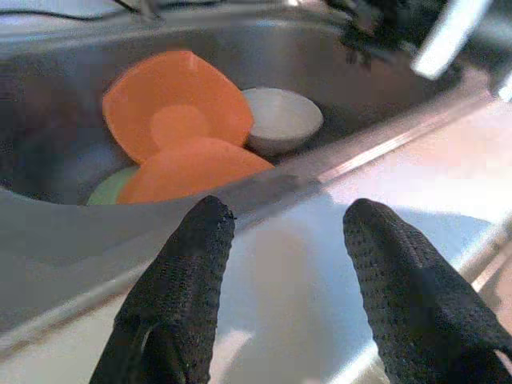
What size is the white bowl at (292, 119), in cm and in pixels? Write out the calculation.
True size ≈ 11.4 cm
Edge pixels: (254, 123), (323, 117)
Size in pixels = √((323 − 254)² + (123 − 117)²) = 69 px
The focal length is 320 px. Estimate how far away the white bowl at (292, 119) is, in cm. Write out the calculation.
Distance = focal length × true size ÷ size in pixels = 320 × 11.4 ÷ 69 = 52.9 cm
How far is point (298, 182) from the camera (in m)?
0.18
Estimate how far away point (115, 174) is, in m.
0.44
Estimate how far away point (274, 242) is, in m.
0.14
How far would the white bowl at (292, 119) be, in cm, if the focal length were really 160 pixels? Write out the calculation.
Distance = focal length × true size ÷ size in pixels = 160 × 11.4 ÷ 69 = 26.4 cm
